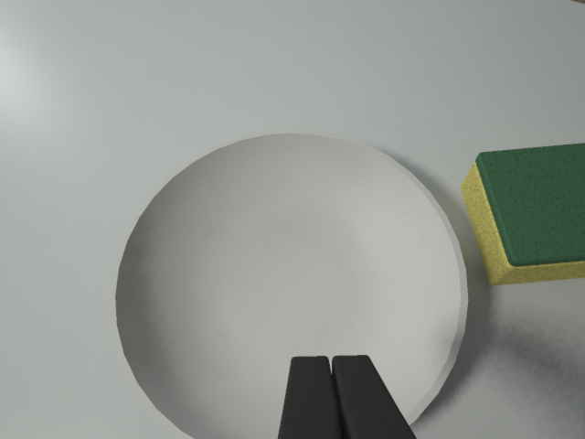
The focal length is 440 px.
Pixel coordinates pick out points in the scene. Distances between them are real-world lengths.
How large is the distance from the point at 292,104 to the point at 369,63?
61 millimetres

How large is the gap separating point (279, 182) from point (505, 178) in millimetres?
113

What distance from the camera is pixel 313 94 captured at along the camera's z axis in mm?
281

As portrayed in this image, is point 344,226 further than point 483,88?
No

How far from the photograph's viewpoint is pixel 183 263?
22.0 cm

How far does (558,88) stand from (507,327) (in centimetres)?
16.2

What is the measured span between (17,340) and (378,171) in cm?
19.8

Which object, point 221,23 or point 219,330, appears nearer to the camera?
point 219,330

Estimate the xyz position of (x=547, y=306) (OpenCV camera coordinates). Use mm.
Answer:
(124, 42, 212)

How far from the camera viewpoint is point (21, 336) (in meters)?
0.218

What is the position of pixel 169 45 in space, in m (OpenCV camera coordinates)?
(-0.087, -0.123, 0.309)

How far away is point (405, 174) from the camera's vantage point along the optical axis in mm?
212

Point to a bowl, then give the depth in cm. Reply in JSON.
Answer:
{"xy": [282, 281], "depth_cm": 22.0}

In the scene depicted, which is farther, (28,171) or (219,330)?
(28,171)

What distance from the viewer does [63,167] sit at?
26.4 cm

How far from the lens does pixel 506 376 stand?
0.199 m

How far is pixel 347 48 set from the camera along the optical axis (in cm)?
29.9

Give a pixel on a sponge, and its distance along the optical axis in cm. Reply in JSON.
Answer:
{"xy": [528, 212], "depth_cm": 20.0}

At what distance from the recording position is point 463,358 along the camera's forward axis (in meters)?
0.203
